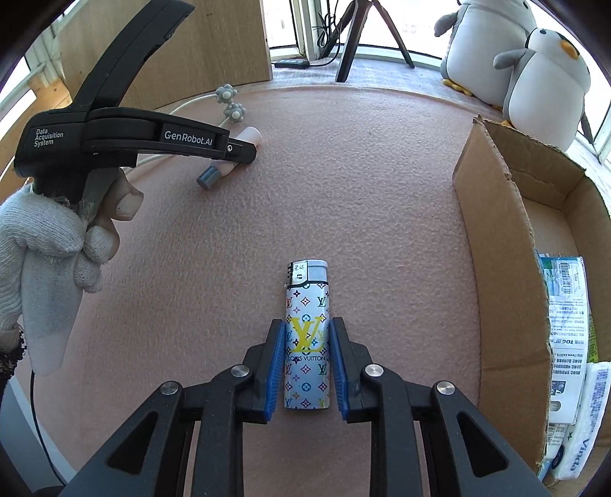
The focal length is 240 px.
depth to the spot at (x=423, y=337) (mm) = 118
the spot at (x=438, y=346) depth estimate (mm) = 114
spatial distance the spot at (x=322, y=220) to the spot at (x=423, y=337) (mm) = 98
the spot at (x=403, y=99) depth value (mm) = 226
